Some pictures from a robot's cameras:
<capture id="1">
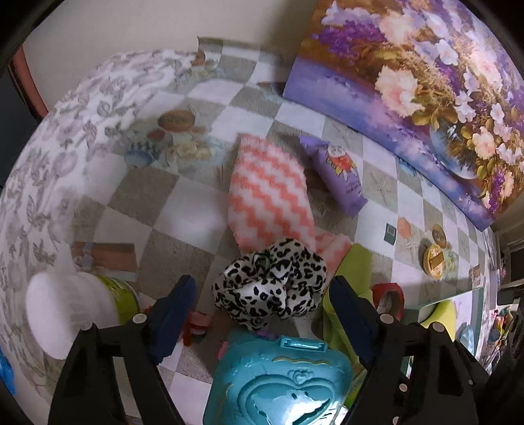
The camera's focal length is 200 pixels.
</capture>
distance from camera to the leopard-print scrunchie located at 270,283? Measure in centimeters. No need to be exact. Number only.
12

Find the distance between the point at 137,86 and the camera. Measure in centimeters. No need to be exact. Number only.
23

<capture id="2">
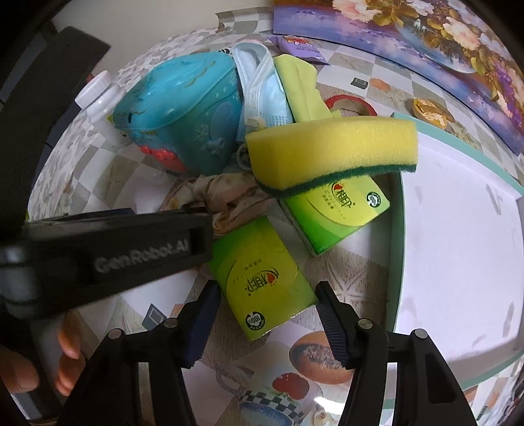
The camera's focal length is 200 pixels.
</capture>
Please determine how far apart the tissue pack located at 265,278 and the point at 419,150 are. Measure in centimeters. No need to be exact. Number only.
19

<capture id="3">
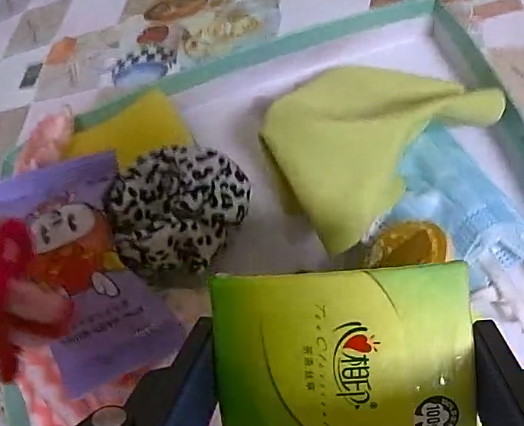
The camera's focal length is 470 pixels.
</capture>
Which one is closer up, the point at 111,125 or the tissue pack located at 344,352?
tissue pack located at 344,352

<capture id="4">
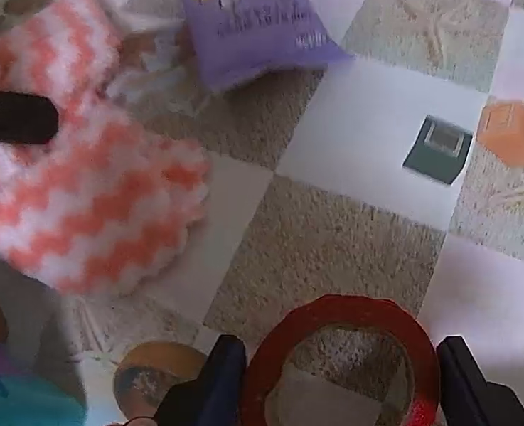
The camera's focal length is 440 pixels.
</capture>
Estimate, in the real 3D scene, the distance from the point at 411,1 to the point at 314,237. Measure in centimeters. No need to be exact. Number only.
12

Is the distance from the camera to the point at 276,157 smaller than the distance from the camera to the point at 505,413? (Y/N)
N

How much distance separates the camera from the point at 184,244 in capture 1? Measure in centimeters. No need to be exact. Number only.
17

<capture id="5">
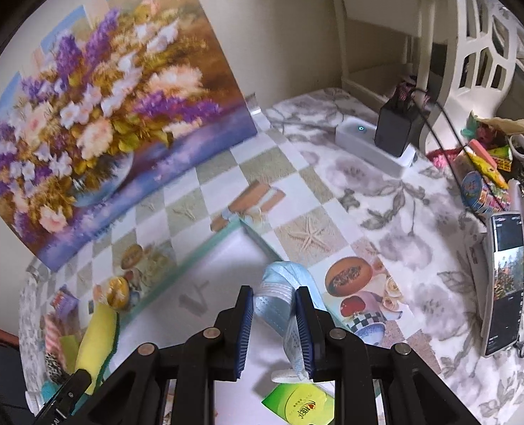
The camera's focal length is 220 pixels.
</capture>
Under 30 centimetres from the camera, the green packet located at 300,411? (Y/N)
Y

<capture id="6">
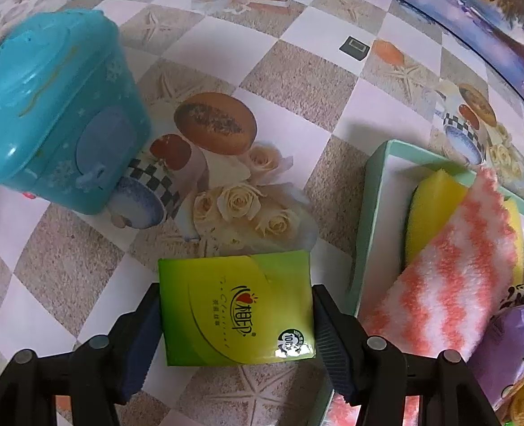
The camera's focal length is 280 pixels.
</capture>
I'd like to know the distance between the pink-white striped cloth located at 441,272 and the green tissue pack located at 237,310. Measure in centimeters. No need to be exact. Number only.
8

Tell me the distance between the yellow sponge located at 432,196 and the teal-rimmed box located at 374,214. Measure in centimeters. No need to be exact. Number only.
4

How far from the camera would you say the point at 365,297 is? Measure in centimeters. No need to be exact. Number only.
14

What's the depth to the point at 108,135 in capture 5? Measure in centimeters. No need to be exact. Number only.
27

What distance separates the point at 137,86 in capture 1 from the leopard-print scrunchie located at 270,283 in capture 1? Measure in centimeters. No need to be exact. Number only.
36

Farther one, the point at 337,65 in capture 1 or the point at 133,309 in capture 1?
point at 337,65 in capture 1

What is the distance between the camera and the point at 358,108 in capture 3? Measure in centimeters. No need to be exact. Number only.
22

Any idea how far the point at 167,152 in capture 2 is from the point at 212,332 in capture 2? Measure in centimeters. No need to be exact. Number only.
13

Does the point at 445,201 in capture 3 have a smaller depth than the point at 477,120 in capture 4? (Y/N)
N

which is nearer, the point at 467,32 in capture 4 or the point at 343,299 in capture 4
point at 343,299 in capture 4

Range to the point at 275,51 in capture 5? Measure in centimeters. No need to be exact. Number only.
34

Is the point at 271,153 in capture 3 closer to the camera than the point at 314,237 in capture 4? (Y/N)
N

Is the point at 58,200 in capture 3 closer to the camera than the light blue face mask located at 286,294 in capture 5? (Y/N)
N

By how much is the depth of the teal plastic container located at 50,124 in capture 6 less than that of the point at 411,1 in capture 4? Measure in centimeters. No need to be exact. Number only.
11

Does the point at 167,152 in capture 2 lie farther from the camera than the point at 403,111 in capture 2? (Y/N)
N

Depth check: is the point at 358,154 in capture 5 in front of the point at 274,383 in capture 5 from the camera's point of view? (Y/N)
N

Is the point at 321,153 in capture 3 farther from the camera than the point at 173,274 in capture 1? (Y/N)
Y

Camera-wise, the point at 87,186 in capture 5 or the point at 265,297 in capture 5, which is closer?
point at 265,297 in capture 5

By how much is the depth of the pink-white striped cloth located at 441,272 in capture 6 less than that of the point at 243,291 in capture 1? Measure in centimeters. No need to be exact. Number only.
3

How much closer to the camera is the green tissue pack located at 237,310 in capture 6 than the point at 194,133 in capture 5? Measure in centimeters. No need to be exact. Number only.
22

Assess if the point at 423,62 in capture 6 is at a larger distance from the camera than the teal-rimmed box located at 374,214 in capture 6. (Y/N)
Y

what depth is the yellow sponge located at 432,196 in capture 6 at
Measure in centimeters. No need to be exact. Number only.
13

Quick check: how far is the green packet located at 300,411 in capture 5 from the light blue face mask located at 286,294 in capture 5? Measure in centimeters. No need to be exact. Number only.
12

